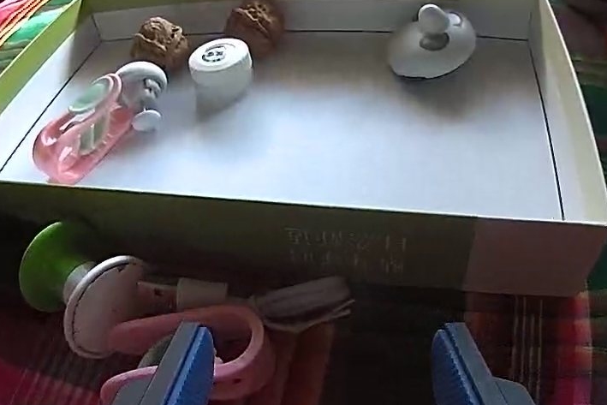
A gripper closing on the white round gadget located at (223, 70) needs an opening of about 2.6 centimetres.
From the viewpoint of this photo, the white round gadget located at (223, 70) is 21.2 centimetres away.
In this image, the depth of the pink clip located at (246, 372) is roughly 12.8 centimetres.
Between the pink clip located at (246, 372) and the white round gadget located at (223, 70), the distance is 13.0 centimetres.
